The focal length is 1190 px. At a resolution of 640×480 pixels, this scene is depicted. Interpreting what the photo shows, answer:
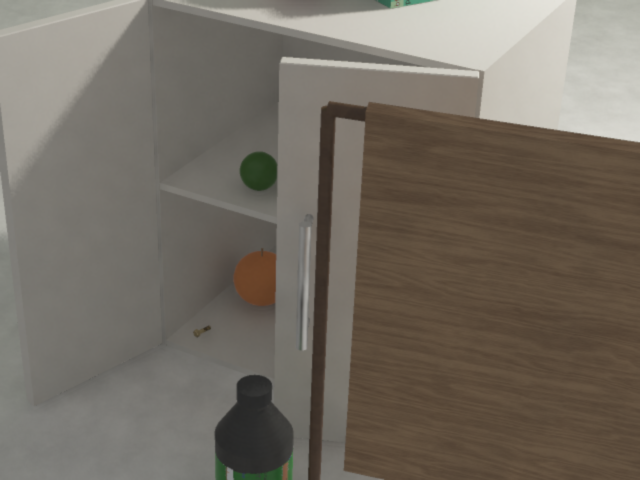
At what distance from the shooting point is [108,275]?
122.3cm

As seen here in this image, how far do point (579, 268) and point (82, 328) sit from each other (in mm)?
588

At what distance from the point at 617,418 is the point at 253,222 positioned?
652mm

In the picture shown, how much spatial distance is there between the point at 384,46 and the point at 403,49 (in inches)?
0.67

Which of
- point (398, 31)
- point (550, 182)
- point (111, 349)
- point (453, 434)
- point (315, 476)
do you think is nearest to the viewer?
point (550, 182)

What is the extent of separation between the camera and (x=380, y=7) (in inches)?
44.00

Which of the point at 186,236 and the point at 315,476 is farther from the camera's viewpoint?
the point at 186,236

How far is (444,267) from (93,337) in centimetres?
51.2

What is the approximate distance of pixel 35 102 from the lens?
1076 mm

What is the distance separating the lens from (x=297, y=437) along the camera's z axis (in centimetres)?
119.0

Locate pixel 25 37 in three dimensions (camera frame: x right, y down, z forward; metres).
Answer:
(-0.258, -0.177, 1.042)

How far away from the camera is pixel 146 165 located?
1.202 m

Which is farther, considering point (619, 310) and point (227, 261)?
point (227, 261)

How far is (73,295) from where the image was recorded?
119.9 centimetres

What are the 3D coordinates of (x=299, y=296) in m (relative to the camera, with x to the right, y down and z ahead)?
(-0.018, 0.051, 1.064)

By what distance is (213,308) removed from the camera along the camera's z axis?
1.377 metres

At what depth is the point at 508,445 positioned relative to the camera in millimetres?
913
